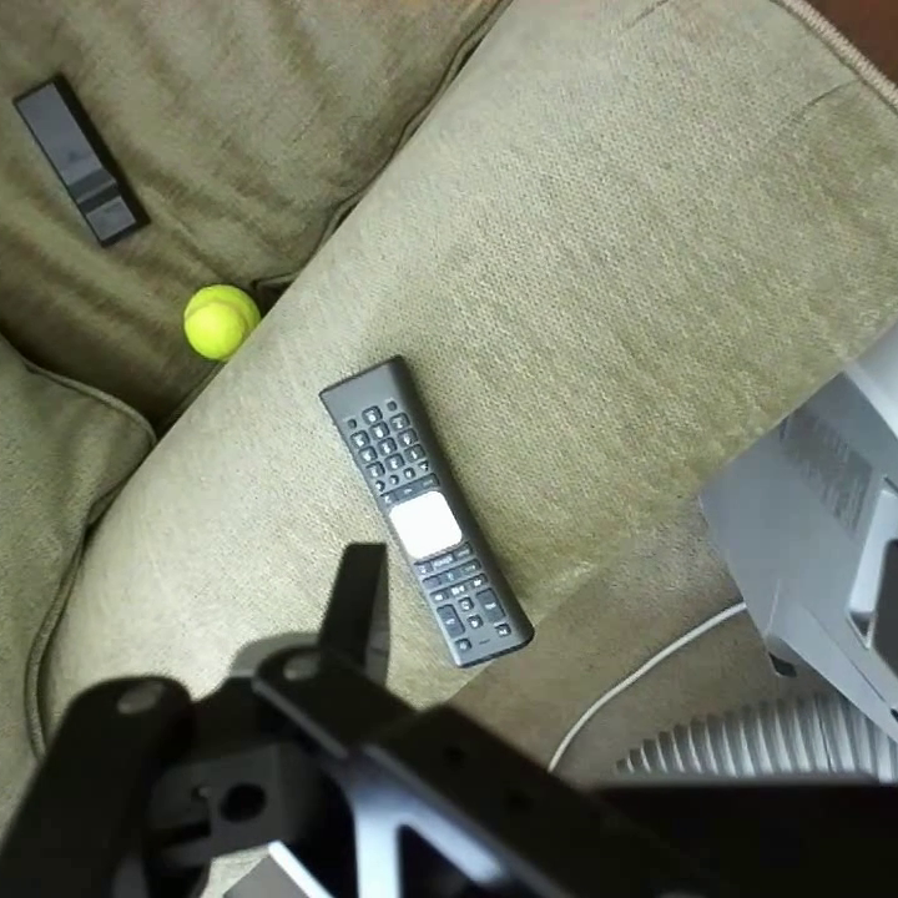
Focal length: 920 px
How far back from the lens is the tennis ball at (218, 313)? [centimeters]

73 cm.

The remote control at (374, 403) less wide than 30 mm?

Nope.

